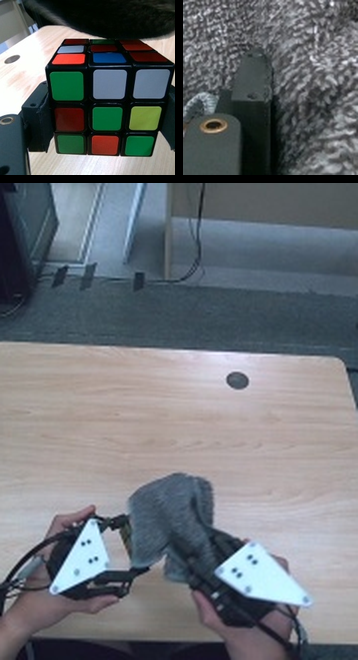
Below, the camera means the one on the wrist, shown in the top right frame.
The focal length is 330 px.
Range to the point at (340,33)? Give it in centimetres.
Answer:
8.0
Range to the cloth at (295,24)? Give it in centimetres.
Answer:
7.8
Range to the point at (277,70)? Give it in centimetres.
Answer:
7.9
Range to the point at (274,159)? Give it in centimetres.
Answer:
7.7
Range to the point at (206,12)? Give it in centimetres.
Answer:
10.1
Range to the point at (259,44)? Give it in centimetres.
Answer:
9.2
